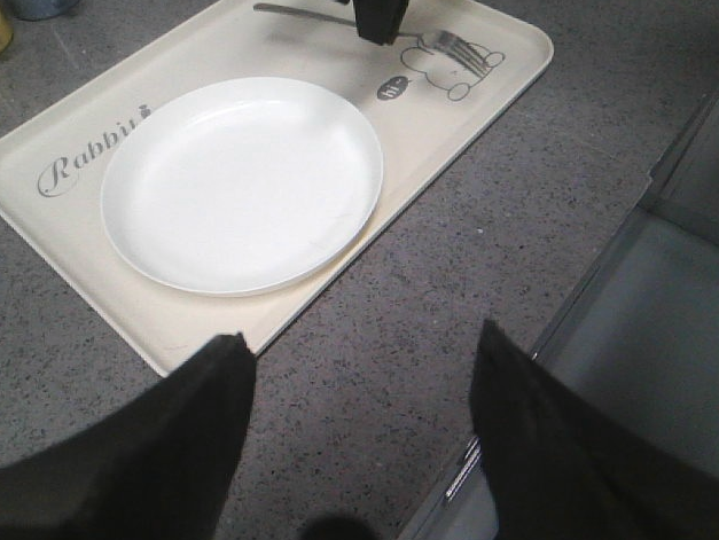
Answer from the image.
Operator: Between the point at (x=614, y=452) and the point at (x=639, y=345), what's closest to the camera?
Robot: the point at (x=614, y=452)
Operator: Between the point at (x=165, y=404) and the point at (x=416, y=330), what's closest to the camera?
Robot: the point at (x=165, y=404)
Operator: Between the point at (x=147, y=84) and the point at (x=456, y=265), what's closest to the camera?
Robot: the point at (x=456, y=265)
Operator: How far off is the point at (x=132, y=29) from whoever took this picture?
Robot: roughly 49.5 cm
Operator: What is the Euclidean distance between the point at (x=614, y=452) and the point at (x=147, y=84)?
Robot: roughly 45.9 cm
